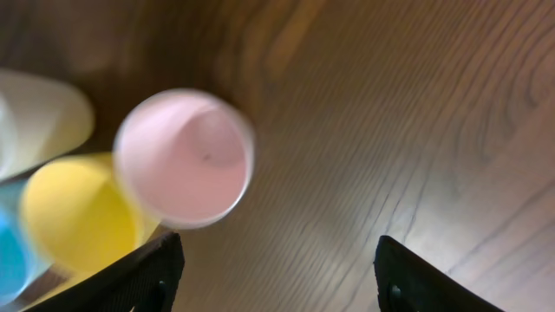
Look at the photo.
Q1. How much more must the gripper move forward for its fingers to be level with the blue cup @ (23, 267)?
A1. 6.1 centimetres or so.

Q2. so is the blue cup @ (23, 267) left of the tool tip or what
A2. yes

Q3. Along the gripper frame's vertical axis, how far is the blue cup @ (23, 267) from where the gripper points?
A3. Move 7.0 centimetres down.

